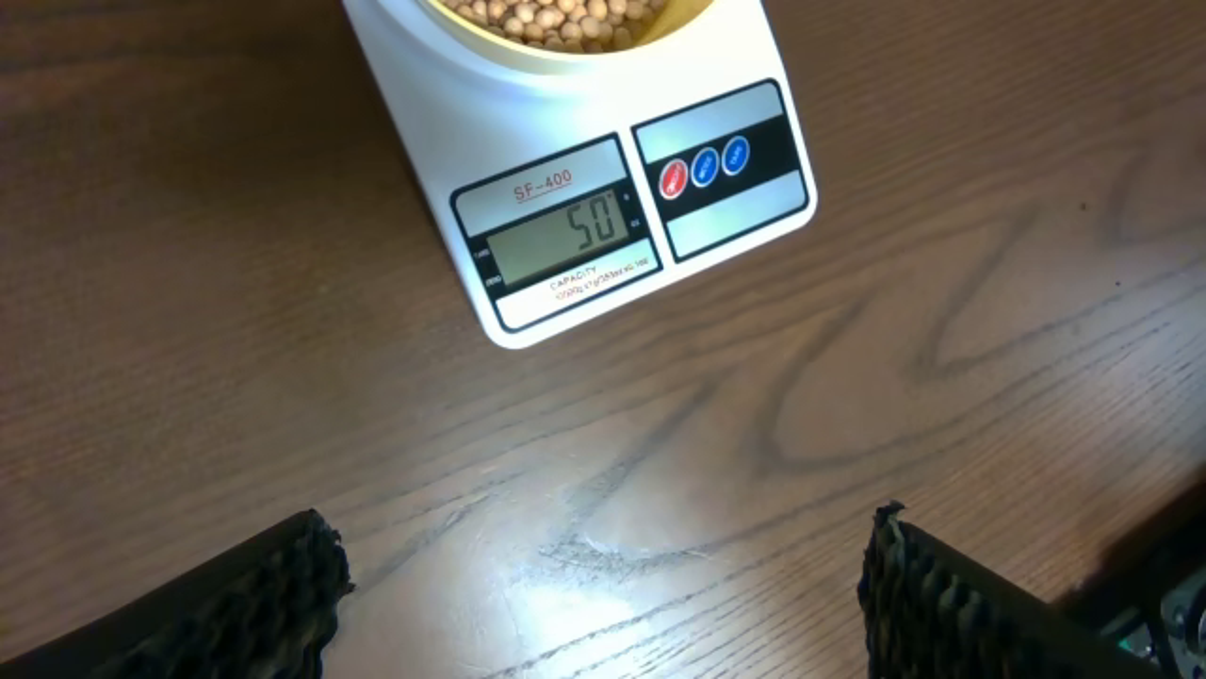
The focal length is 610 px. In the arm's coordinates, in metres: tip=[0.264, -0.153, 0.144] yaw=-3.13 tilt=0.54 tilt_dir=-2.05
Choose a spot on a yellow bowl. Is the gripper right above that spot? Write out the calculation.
Yellow bowl: at (534, 59)
Going straight down, the gripper lands at: (498, 429)
Error right in the image ≈ 0.000 m
Error up in the image ≈ 0.116 m
Image right, in the arm's axes = (cos(yaw), sin(yaw)) = (cos(-3.13), sin(-3.13)) = (-1.000, -0.012)
Image up, in the arm's axes = (-sin(yaw), cos(yaw)) = (0.012, -1.000)
Move = error right * image right + error up * image up = 0.000 * (-1.000, -0.012) + 0.116 * (0.012, -1.000) = (0.001, -0.116) m
New position = tip + move = (0.264, -0.153) + (0.001, -0.116) = (0.265, -0.269) m
Distance to move = sqrt(0.001^2 + (-0.116)^2) = 0.116 m
Lined up (within 0.02 m)? 0.116 >= 0.02, so no
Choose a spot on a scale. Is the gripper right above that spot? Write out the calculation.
Scale: at (613, 168)
Going straight down, the gripper lands at: (498, 429)
Error right in the image ≈ 0.038 m
Error up in the image ≈ 0.100 m
Image right, in the arm's axes = (cos(yaw), sin(yaw)) = (cos(-3.13), sin(-3.13)) = (-1.000, -0.012)
Image up, in the arm's axes = (-sin(yaw), cos(yaw)) = (0.012, -1.000)
Move = error right * image right + error up * image up = 0.038 * (-1.000, -0.012) + 0.100 * (0.012, -1.000) = (-0.037, -0.100) m
New position = tip + move = (0.264, -0.153) + (-0.037, -0.100) = (0.227, -0.253) m
Distance to move = sqrt((-0.037)^2 + (-0.100)^2) = 0.107 m
Lined up (within 0.02 m)? 0.107 >= 0.02, so no
